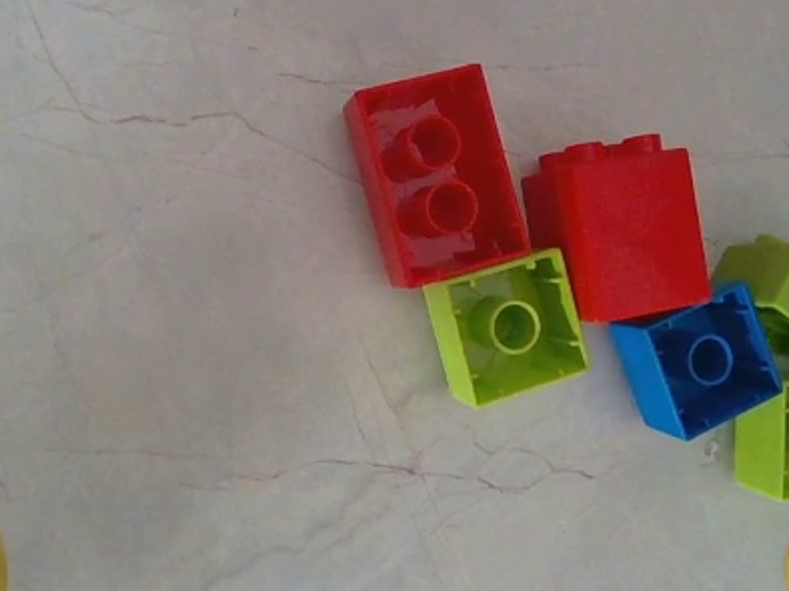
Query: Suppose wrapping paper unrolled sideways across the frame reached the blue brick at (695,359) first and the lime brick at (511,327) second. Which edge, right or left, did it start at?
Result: right
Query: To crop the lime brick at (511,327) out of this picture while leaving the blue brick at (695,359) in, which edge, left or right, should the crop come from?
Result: left
